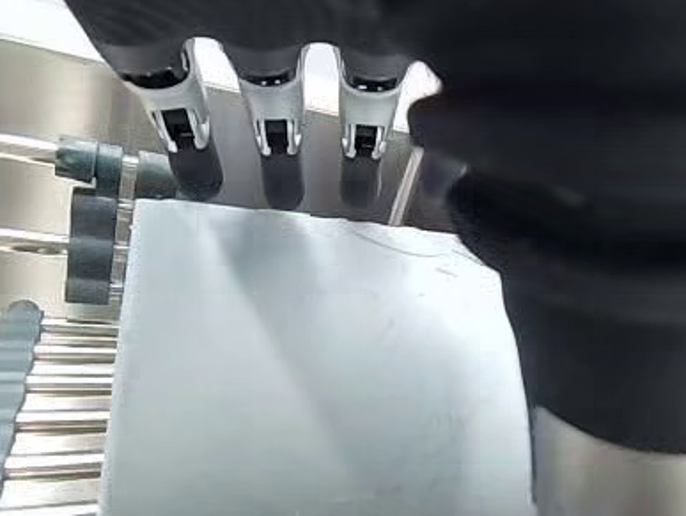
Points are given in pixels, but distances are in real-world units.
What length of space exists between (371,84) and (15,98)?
0.783 ft

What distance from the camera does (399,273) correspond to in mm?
124

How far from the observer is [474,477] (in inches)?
4.76

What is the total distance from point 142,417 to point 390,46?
7.8cm

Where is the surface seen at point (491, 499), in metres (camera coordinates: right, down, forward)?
(0.033, 0.053, 0.121)

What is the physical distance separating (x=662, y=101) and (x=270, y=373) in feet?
0.28

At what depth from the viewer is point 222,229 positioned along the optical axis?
11.8 cm

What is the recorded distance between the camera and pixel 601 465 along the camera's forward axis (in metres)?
0.07

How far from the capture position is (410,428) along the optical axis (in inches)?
4.63

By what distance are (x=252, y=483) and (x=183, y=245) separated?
0.159ft

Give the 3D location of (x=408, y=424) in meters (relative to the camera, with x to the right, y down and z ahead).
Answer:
(0.014, 0.036, 0.118)

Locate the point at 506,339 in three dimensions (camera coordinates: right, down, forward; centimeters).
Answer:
(3.8, 1.9, 12.4)

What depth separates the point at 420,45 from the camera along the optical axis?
0.06m

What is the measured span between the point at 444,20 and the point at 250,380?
0.08 metres

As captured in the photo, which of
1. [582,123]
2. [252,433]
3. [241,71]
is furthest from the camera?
[241,71]

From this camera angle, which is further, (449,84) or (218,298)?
(218,298)

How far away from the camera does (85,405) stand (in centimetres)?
18.7

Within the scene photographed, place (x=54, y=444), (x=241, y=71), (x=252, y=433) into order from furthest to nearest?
(x=54, y=444) > (x=241, y=71) > (x=252, y=433)

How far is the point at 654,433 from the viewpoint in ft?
0.20

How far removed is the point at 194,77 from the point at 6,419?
9.2cm

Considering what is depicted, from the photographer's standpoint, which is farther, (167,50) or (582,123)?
(167,50)

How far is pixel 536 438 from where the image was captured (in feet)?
0.24

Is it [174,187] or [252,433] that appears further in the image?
[174,187]
